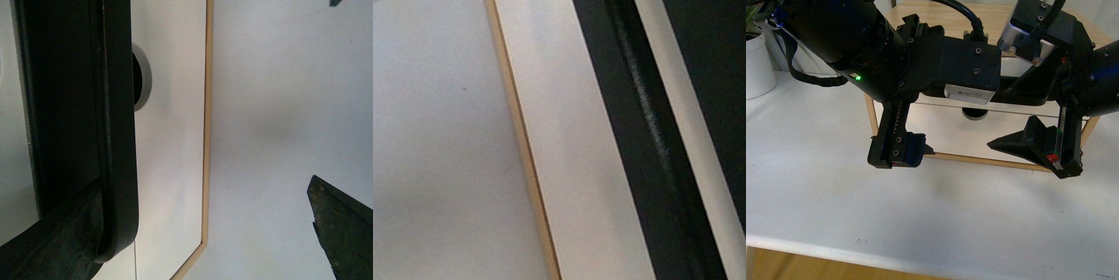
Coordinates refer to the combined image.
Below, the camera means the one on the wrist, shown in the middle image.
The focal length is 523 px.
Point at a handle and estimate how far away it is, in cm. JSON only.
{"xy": [658, 203], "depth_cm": 9.5}
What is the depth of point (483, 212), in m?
0.259
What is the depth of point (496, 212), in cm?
26.0
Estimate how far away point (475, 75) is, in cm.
28.1
